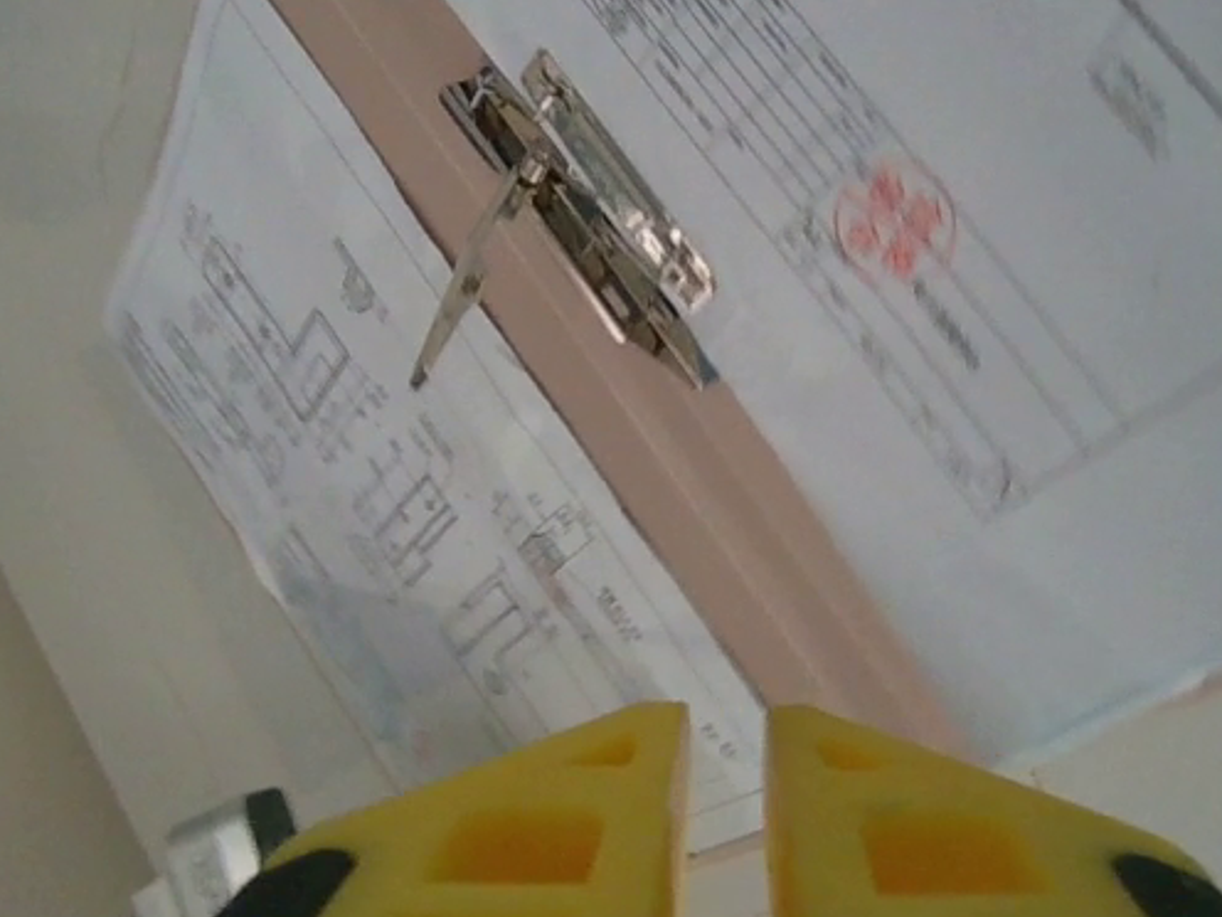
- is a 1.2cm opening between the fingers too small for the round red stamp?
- Yep.
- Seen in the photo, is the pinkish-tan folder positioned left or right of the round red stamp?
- Left.
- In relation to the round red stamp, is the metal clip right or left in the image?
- Left.
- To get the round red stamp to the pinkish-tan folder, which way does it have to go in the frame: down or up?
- Down.
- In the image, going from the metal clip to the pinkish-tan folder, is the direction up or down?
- Down.
